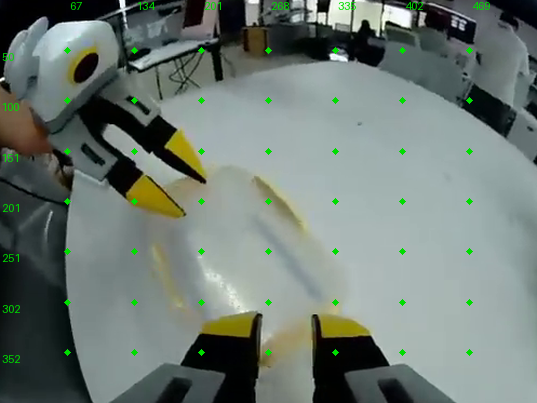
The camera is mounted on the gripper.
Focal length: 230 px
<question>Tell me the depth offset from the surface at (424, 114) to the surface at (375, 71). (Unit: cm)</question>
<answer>30.4 centimeters</answer>
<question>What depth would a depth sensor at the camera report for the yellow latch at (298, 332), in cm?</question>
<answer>17.9 centimeters</answer>
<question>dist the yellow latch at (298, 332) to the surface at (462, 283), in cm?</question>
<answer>20.3 centimeters</answer>
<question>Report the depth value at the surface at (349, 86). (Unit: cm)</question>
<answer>62.0 centimeters</answer>
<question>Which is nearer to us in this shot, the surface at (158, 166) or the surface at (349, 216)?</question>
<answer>The surface at (349, 216)</answer>
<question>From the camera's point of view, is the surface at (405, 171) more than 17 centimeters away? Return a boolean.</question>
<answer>True</answer>
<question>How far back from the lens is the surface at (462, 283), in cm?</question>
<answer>18.6 centimeters</answer>
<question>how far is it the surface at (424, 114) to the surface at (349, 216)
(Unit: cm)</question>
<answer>47.7 centimeters</answer>
